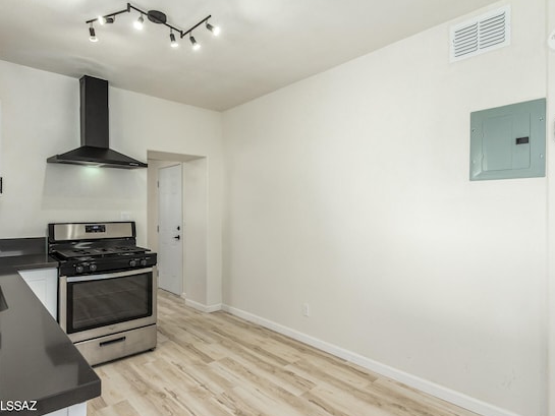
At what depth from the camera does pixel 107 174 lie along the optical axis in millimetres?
3627

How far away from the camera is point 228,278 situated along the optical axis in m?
4.42

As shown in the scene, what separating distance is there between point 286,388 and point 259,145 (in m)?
2.48

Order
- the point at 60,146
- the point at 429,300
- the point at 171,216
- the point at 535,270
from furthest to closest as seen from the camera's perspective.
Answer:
the point at 171,216
the point at 60,146
the point at 429,300
the point at 535,270

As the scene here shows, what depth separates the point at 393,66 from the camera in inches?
106

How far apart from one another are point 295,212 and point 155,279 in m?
1.49

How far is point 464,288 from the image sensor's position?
7.58ft

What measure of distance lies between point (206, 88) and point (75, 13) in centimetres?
153

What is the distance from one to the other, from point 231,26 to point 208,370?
262 cm

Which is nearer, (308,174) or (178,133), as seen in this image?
(308,174)

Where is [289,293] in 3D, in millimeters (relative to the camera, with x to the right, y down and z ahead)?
(125, 882, 3594)

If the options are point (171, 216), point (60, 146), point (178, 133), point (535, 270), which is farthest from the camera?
point (171, 216)

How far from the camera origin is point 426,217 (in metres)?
2.50

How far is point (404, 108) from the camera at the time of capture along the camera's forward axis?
2.63 metres

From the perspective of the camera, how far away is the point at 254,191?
4007mm

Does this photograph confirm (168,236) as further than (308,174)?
Yes

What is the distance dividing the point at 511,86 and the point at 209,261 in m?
3.54

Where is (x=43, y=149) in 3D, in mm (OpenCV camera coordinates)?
(-2169, -546, 3217)

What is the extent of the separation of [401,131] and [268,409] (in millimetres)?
2181

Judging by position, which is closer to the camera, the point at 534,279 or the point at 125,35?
the point at 534,279

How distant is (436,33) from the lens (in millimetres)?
2453

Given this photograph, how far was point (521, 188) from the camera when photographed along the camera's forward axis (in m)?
2.07

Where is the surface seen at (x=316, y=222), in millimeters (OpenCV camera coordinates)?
(366, 135, 3304)
